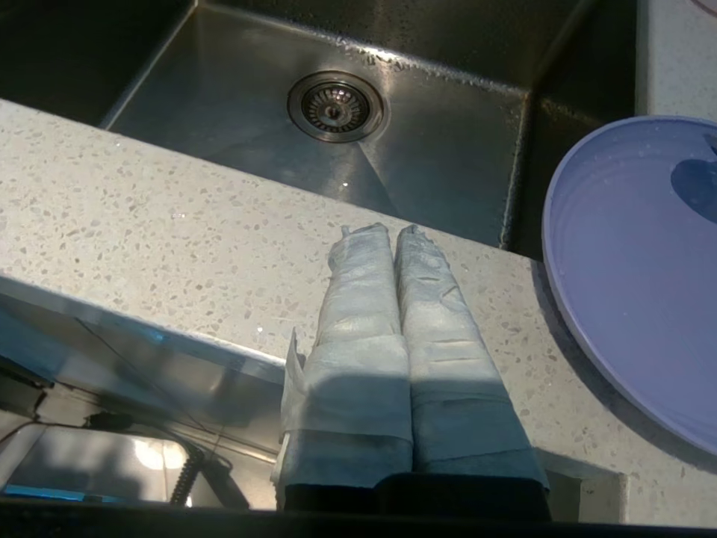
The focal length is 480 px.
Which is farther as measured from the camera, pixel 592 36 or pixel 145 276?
pixel 592 36

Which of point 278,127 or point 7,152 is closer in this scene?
point 7,152

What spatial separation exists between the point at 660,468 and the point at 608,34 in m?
0.398

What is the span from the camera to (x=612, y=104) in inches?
15.76

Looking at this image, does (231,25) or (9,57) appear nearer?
(9,57)

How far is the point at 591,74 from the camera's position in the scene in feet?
1.527

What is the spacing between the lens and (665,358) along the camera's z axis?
238 mm

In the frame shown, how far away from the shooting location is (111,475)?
716mm

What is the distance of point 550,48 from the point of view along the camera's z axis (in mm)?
578

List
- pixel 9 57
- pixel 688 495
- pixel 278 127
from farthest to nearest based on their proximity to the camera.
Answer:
pixel 278 127, pixel 9 57, pixel 688 495

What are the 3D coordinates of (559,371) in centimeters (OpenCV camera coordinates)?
(9.6, 4.9, 23.4)

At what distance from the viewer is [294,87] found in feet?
2.018

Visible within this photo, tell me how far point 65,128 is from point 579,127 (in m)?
0.423

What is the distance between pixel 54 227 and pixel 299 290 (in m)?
0.127

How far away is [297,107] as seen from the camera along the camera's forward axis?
0.599 metres

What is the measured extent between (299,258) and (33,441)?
0.733 metres

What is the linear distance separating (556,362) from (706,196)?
14.5 centimetres

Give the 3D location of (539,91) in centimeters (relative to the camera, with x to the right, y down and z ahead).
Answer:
(22.6, -22.2, 60.9)

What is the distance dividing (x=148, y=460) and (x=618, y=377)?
72.8 centimetres

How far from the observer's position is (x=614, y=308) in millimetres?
246

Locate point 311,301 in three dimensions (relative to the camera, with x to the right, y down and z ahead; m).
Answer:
(-0.023, 0.016, 0.235)

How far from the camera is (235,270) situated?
23.8 cm

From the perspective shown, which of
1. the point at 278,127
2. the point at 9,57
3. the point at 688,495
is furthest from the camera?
the point at 278,127
